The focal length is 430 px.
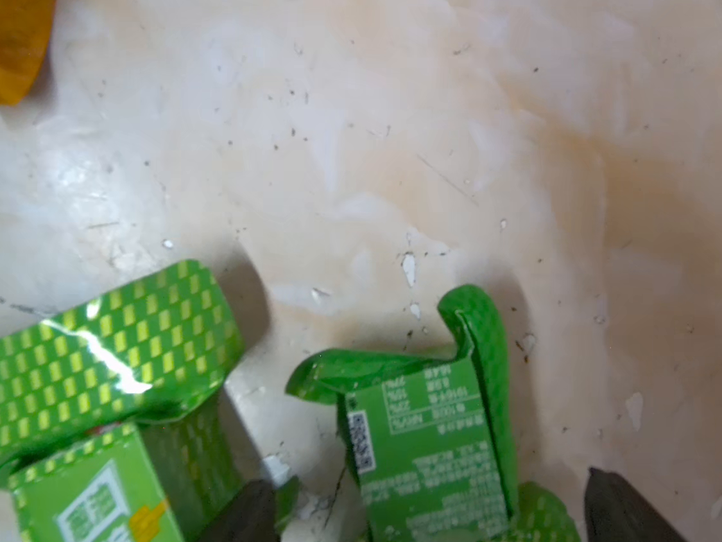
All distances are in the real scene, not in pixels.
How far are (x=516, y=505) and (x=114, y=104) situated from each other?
0.136m

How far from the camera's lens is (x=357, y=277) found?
118mm

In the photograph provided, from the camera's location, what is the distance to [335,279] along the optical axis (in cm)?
11.9

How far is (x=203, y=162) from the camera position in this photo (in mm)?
117

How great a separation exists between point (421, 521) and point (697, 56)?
0.142 meters

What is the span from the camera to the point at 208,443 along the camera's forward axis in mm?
116

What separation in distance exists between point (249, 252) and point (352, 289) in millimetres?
28

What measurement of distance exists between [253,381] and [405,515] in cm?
5.0

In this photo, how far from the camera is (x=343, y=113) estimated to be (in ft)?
0.378

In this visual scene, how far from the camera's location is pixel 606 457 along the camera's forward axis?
0.120 m

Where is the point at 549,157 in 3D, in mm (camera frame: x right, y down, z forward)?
(54, -30, 114)

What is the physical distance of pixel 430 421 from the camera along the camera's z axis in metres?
0.102

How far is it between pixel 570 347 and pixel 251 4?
12.2 centimetres

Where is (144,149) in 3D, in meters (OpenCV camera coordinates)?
(-0.052, -0.028, 0.117)

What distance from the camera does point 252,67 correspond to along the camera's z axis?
115 millimetres

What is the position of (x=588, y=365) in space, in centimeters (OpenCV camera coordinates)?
(6.7, 2.6, 11.8)

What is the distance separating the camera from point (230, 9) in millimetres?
114

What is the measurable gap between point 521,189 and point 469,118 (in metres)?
0.023
